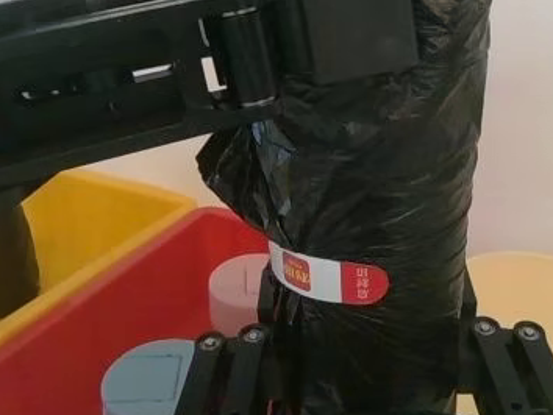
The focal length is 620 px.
larger camera distance the spot at pixel (x=38, y=315) or the spot at pixel (x=420, y=222): The spot at pixel (x=38, y=315)
the spot at pixel (x=545, y=236) depth (from camera): 402 mm
farther-by the spot at pixel (x=420, y=247) vs the spot at pixel (x=142, y=124): 35 mm
the spot at pixel (x=394, y=47) depth value: 99 mm
the spot at pixel (x=536, y=336) depth value: 145 mm
